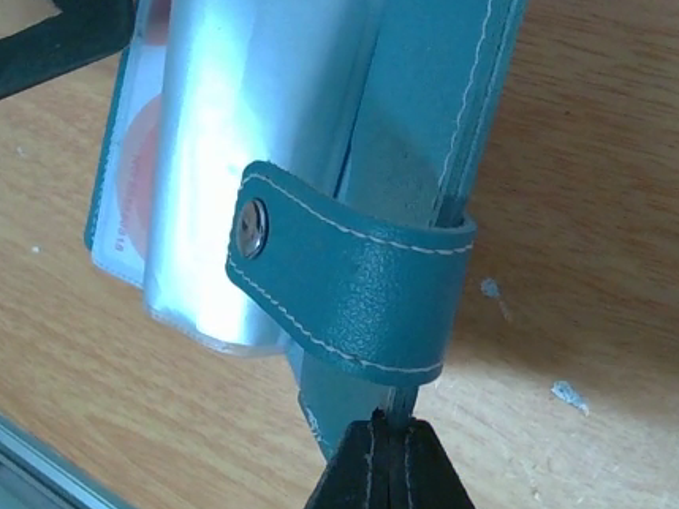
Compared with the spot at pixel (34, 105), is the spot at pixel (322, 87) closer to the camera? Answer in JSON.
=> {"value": true}
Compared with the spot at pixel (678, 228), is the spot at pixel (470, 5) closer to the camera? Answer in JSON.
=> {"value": true}
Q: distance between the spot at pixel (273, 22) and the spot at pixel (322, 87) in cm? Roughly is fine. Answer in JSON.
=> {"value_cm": 2}
